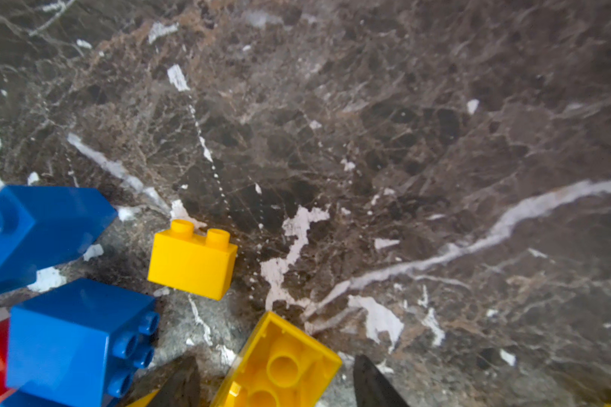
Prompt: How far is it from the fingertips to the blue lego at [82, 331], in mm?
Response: 72

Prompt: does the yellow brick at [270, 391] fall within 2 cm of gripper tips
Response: Yep

